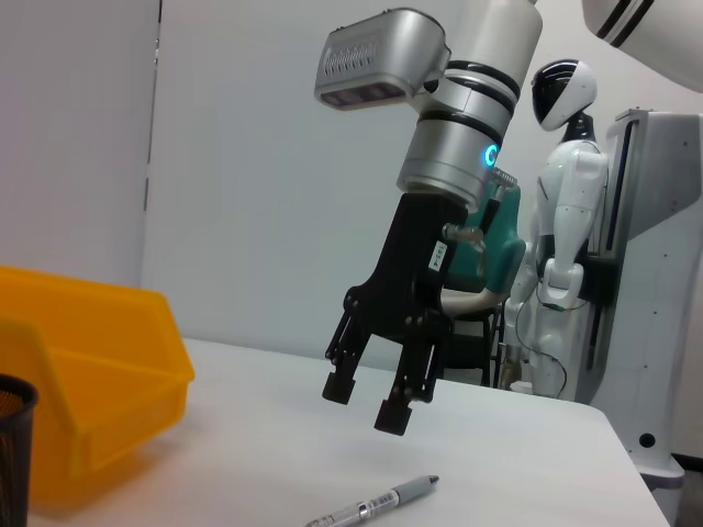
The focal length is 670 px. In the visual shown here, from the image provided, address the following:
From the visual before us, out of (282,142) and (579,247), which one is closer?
(282,142)

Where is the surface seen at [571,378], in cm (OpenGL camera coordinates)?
(65.3, -32.1, -192.9)

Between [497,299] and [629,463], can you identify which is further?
[497,299]

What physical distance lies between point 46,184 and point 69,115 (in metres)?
0.08

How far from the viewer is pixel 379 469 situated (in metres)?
0.53

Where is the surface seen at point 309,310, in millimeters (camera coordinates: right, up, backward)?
(-44, -56, -856)

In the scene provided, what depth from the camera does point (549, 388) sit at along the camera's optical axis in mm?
1887

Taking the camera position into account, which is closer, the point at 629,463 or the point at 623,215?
the point at 629,463

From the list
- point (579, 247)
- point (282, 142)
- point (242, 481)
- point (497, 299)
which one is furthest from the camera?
point (579, 247)

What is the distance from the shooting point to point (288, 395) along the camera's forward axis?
2.257ft

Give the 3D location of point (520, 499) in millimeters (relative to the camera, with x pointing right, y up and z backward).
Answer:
(133, -177, -511)

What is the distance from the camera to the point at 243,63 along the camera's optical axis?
83.4cm

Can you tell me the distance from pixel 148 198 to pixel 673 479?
1748 mm

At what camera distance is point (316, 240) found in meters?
0.84

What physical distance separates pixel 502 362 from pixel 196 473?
1.99 meters

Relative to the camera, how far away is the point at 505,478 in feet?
1.79

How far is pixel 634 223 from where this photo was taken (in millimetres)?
1883

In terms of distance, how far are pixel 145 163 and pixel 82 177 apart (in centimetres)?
13.9

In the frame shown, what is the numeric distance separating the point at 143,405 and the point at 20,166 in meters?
0.30

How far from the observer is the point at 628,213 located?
188.8cm

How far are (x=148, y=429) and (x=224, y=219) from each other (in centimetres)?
42.6

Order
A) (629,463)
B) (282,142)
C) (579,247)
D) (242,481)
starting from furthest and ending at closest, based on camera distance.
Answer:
1. (579,247)
2. (282,142)
3. (629,463)
4. (242,481)

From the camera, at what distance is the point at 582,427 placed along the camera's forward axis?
0.70 metres
